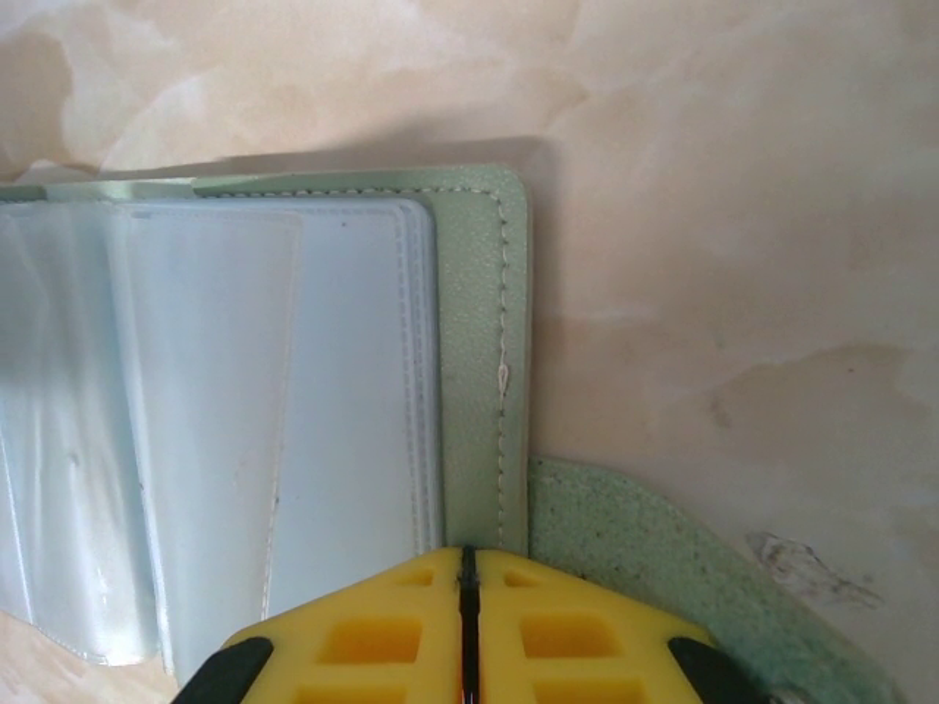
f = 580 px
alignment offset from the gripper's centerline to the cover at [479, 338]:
Right 0.1 cm / up 4.0 cm
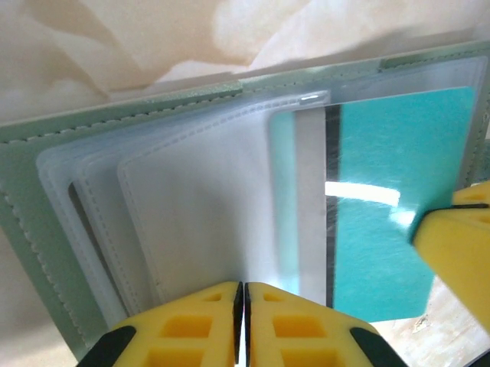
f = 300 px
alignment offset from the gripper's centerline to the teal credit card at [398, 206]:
Right 4.8 cm / up 2.6 cm
